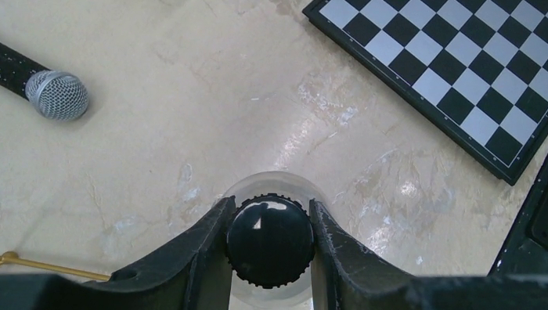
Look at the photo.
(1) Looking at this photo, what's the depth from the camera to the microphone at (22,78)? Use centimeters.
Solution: 34.5 centimeters
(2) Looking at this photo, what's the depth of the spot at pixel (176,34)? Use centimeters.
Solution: 40.9 centimeters
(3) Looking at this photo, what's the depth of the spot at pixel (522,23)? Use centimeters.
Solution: 41.5 centimeters
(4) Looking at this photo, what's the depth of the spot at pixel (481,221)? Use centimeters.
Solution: 36.7 centimeters
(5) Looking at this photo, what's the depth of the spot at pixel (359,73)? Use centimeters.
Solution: 40.7 centimeters
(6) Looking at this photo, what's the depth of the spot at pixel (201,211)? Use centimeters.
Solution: 35.7 centimeters
